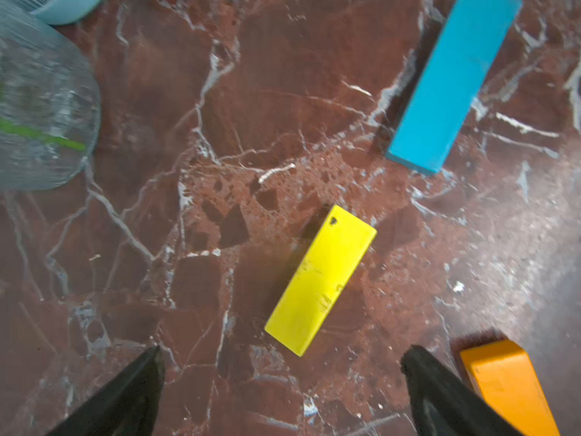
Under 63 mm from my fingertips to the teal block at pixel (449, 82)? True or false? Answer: false
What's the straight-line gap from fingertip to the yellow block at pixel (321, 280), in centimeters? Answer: 6.9
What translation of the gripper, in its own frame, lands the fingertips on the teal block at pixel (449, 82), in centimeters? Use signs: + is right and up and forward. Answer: [8.9, 8.6, 9.0]
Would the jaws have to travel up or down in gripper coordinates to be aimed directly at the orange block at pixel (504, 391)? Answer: down
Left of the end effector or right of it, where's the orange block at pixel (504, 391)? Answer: right
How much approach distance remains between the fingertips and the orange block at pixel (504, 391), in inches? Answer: 0.8
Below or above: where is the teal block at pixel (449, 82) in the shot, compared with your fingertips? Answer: above
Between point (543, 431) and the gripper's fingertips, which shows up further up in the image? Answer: the gripper's fingertips
